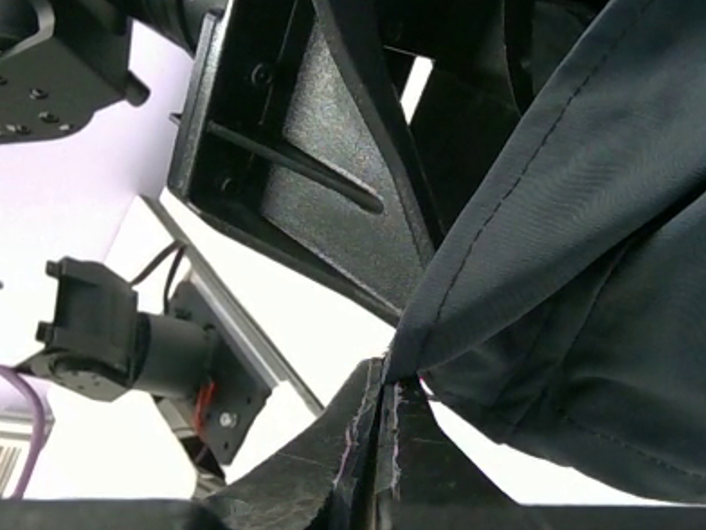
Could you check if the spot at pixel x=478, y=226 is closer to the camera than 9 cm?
no
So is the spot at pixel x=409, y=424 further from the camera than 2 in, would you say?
yes
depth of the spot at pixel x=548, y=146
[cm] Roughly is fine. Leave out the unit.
14
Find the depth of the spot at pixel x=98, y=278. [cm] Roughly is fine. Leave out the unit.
52
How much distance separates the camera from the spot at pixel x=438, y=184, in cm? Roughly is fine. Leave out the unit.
22
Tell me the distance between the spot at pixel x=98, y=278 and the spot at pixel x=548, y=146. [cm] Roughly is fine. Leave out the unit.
44
